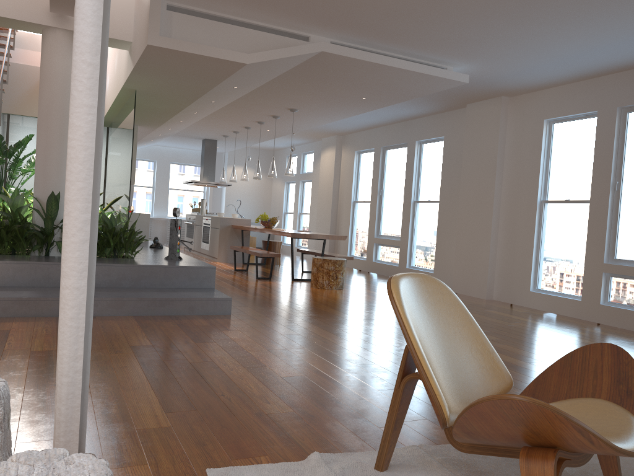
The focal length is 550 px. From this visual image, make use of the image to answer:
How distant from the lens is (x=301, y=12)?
480cm

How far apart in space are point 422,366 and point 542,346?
3.27 meters

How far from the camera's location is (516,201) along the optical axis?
7114 millimetres

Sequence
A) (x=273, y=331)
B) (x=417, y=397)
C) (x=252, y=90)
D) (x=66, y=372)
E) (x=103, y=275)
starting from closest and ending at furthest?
(x=66, y=372) < (x=417, y=397) < (x=273, y=331) < (x=103, y=275) < (x=252, y=90)

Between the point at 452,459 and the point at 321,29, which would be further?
the point at 321,29

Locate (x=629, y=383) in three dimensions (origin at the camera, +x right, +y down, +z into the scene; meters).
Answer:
(1.02, 0.48, 1.80)

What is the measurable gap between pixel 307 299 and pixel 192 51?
2895 mm

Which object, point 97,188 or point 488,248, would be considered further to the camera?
point 488,248

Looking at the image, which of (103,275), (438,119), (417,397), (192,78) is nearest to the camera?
(417,397)

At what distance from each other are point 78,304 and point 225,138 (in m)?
10.4

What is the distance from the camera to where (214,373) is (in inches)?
122

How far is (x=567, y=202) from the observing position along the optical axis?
6.47 m

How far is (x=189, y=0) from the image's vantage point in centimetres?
471

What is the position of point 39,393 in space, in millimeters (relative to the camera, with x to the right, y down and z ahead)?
(-1300, 731, 2576)

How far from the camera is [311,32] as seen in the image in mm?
5309

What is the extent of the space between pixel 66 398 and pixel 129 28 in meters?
4.72

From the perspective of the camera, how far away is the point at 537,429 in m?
1.32

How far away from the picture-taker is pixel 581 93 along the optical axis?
6.31 m

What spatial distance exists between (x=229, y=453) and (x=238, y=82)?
477 cm

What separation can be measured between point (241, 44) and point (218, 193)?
1009cm

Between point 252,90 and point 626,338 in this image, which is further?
point 252,90

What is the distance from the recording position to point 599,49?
5.21 m

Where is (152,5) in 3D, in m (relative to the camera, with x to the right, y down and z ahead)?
(-1.37, -1.94, 4.58)
